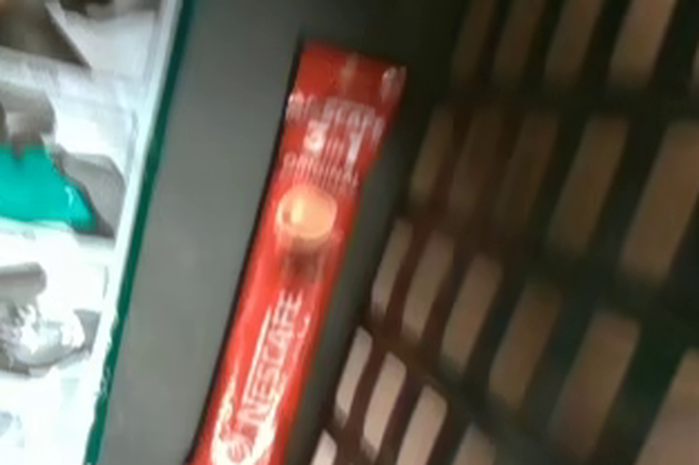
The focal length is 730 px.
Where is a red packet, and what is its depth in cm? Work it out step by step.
Position in the image: (345, 95)
Endpoints: (247, 272), (329, 295)
Apparent span = √((329 - 247)² + (295 - 272)²) = 85 px
Real span ≈ 2.8 cm
Depth = focal length × real span / apparent span = 730 × 2.8 / 85 = 24.0 cm
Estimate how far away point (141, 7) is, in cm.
21.4
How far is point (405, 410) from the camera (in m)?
0.20
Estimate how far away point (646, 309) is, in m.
0.13
